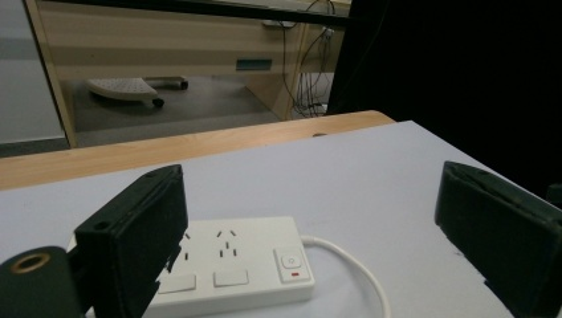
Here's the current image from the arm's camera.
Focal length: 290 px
Along the camera's viewing axis, the point at (61, 145) is 1.27 m out.
Seen from the camera, the point at (271, 77) lies at a depth of 1.89 m.
The estimated distance from the point at (118, 70) to the point at (271, 77) is 0.92 m.
The point at (222, 107) is more remote from the camera than the point at (118, 70) by 0.63 m.
